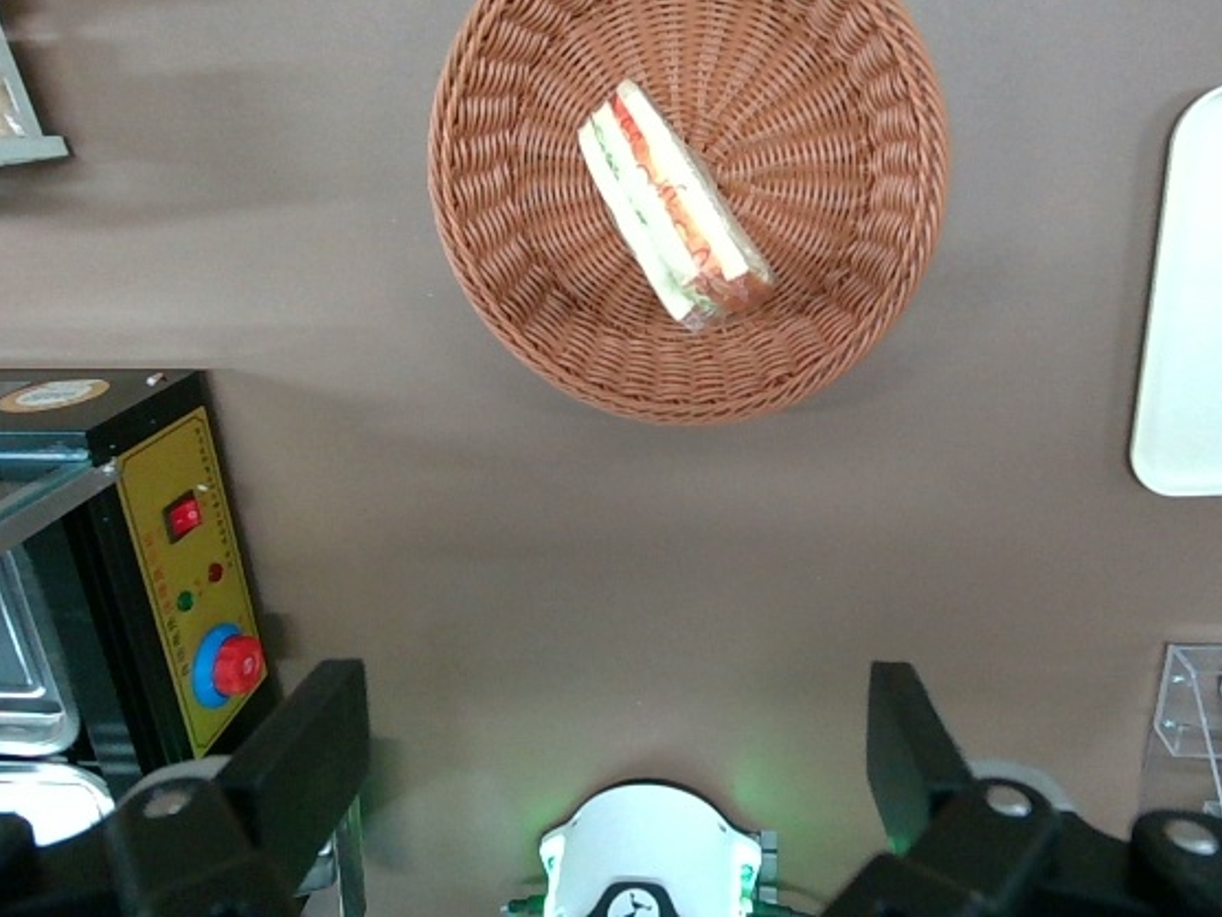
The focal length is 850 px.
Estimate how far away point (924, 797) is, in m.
0.113
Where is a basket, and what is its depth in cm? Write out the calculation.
Location: (880, 284)
Edges: (428, 155), (948, 155)
Span in the image = 948 - 428 = 520 px
Physical span ≈ 29.3 cm
Distance from the camera = focal length · physical span / span in the image = 850 · 29.3 / 520 = 47.9 cm
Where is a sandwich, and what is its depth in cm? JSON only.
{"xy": [672, 202], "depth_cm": 44.9}
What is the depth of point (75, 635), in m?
0.520
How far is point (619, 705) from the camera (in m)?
0.685
